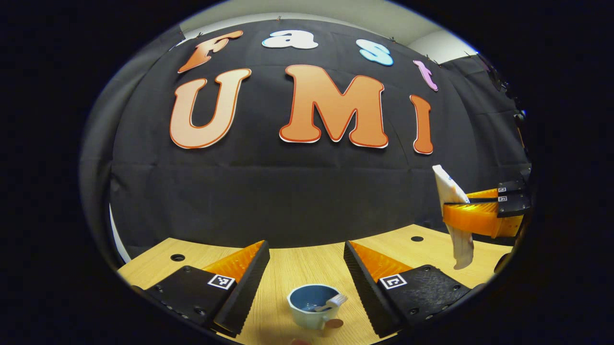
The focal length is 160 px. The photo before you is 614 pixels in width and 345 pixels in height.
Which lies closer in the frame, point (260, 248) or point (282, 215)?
point (260, 248)

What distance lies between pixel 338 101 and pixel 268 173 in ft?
1.131

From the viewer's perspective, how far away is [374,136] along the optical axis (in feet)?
1.583

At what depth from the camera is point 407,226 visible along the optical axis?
1.951 feet

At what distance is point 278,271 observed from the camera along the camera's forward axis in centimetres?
35.1

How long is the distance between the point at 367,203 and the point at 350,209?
0.071 m

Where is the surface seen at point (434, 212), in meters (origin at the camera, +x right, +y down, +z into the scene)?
(0.727, 0.236, 0.618)

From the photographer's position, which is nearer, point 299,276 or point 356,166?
point 299,276

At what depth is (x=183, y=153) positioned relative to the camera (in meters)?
0.378

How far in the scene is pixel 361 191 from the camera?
0.509m

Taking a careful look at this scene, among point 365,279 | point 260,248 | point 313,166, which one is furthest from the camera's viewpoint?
point 313,166

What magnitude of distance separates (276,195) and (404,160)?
51.2 cm

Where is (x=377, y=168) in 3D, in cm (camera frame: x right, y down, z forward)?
(25.7, -3.0, 50.6)

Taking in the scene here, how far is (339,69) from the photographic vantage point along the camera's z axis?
434 millimetres

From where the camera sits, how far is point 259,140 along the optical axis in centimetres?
42.1

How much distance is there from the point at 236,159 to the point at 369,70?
2.133 ft

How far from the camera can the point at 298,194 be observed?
0.468 meters

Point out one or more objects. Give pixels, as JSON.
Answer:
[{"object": "toothbrush", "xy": [332, 303]}, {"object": "cup", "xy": [312, 306]}]
